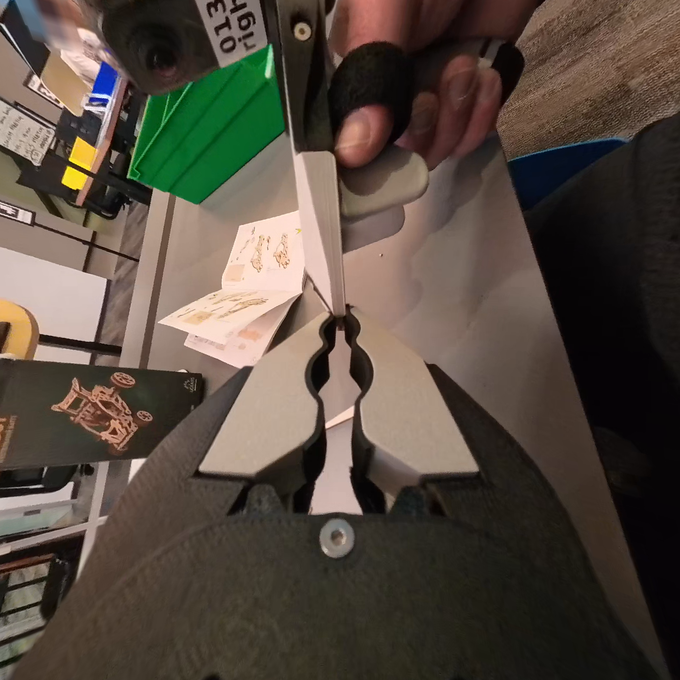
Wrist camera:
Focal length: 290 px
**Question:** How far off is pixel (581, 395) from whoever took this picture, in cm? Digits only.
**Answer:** 13.2

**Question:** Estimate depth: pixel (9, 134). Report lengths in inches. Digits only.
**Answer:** 46.0

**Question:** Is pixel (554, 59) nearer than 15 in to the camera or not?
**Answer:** No

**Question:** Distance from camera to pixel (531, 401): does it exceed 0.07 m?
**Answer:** Yes

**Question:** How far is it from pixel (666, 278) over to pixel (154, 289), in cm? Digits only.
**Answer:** 68.8

